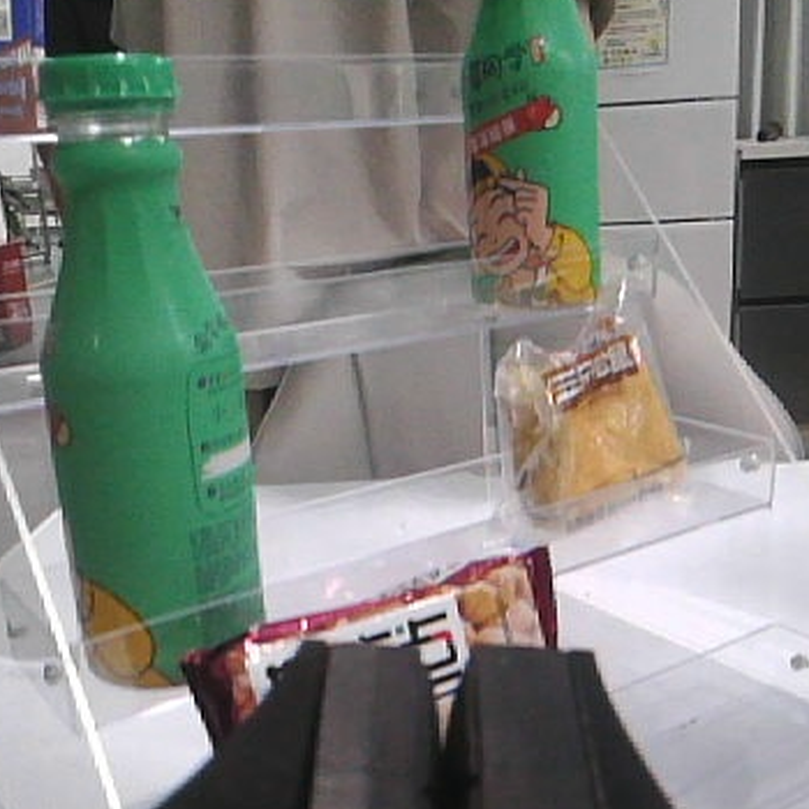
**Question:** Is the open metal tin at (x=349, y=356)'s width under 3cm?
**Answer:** I don't see any open metal tin in this image.

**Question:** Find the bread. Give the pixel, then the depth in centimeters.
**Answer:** (x=583, y=417), 49cm

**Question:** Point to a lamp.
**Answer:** The camera can't see the lamp from here.

